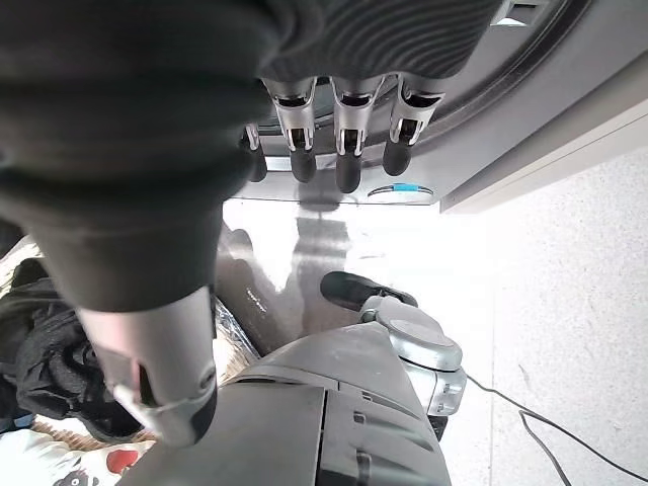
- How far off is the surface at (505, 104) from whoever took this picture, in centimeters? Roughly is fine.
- 25 centimeters.
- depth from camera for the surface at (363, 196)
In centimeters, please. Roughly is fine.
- 55 centimeters.
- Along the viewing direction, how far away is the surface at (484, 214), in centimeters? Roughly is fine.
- 59 centimeters.
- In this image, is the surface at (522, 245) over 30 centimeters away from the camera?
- Yes.
